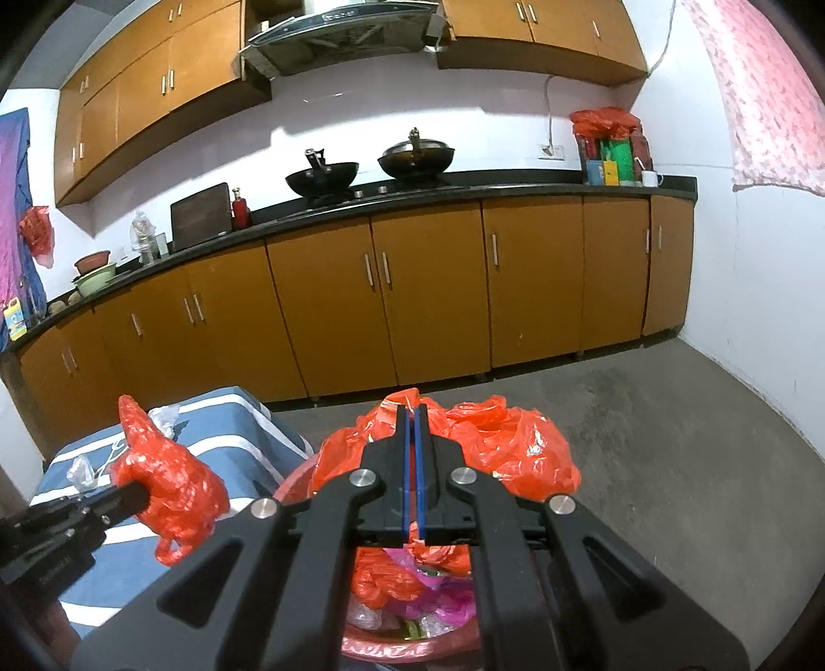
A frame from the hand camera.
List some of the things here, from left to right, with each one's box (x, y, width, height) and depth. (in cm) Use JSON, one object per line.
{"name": "clear plastic bag", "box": [148, 404, 32, 35], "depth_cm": 37.9}
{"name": "black cutting board", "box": [170, 183, 62, 69], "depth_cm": 136.7}
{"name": "red bottle", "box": [232, 188, 19, 42], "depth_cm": 138.5}
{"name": "black wok", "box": [286, 149, 73, 49], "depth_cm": 107.4}
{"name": "black wok", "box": [378, 128, 77, 53], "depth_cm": 107.2}
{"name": "white mug", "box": [641, 170, 23, 17], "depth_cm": 107.0}

